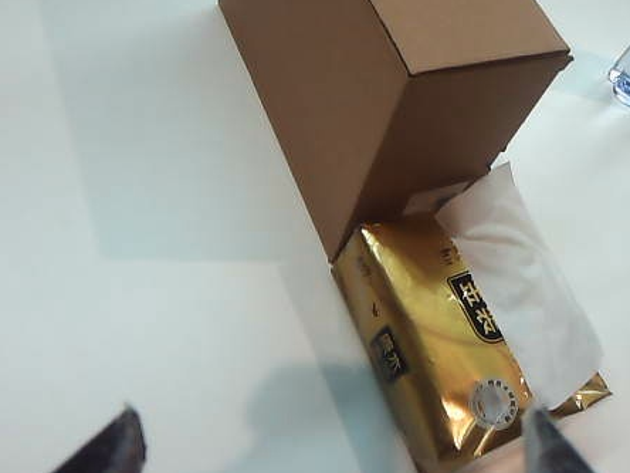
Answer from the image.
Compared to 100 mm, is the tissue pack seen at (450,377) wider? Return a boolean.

False

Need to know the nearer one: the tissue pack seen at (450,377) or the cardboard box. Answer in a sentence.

Looking at the tissue pack seen at (450,377) and the cardboard box, the camera sits closer to the cardboard box.

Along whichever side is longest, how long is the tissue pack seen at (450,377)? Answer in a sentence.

The overall length of the tissue pack seen at (450,377) works out to 129 mm.

